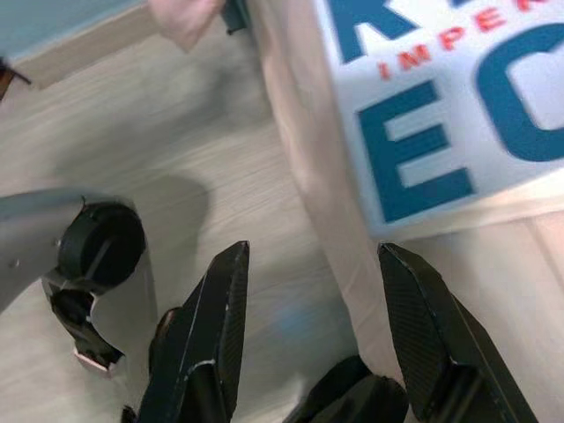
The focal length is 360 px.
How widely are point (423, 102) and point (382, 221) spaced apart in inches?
1.42

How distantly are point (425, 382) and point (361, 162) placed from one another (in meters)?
0.062

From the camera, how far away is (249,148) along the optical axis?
0.594 m

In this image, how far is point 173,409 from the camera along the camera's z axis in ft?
0.198

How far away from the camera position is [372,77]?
4.70 inches

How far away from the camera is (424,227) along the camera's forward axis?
105 millimetres

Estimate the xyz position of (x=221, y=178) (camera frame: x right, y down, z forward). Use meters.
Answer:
(-0.101, -0.050, 0.594)

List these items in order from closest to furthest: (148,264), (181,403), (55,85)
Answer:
(181,403) < (148,264) < (55,85)

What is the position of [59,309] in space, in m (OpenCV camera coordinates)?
(-0.229, 0.104, 0.368)

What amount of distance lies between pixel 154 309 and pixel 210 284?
383mm

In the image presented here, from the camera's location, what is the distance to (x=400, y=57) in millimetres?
115

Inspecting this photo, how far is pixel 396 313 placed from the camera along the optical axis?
0.097m

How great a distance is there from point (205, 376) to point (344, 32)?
0.123 meters

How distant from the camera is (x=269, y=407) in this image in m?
0.501

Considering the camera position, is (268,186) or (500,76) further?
(268,186)

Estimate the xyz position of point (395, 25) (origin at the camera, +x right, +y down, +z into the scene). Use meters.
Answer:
(0.039, -0.063, 0.123)

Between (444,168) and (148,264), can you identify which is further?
(148,264)

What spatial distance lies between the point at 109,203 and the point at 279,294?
11.13 inches

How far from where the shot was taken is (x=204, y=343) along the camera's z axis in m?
0.070

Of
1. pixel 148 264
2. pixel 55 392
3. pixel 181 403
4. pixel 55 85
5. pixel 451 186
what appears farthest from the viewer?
pixel 55 85

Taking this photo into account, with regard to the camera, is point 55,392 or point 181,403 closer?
point 181,403

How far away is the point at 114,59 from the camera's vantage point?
72.0cm

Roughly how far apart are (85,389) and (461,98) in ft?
2.135
